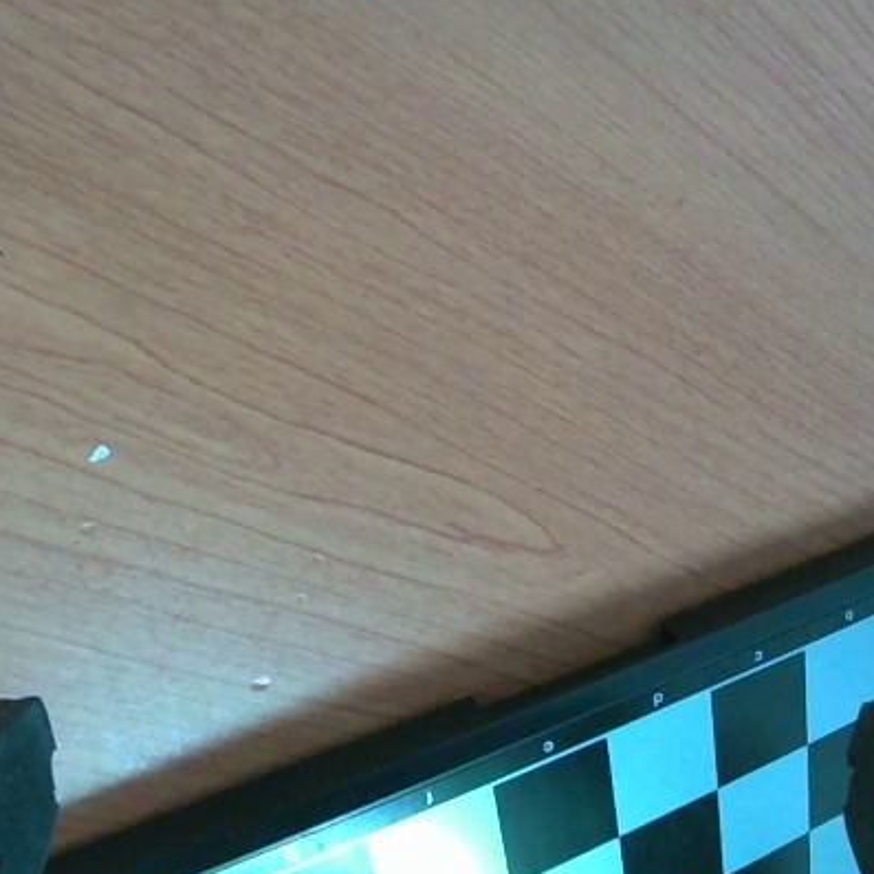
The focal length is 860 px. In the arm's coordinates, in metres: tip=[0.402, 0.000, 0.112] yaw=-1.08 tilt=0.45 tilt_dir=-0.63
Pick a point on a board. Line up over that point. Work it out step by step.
Board: pixel (661, 824)
Where the gripper would land: (267, 505)
Error right in the picture ~ 0.095 m
Error up in the picture ~ -0.096 m
Picture right, in the arm's axes = (cos(yaw), sin(yaw)) = (cos(-1.08), sin(-1.08)) = (0.471, -0.882)
Picture up, in the arm's axes = (-sin(yaw), cos(yaw)) = (0.882, 0.471)
Move = error right * picture right + error up * picture up = 0.095 * (0.471, -0.882) + (-0.096) * (0.882, 0.471) = (-0.040, -0.129) m
New position = tip + move = (0.402, 0.000) + (-0.040, -0.129) = (0.362, -0.129) m
Length of the move = sqrt((-0.040)**2 + (-0.129)**2) = 0.135 m
Lined up to begin with (within 0.02 m)? 0.135 >= 0.02, so no
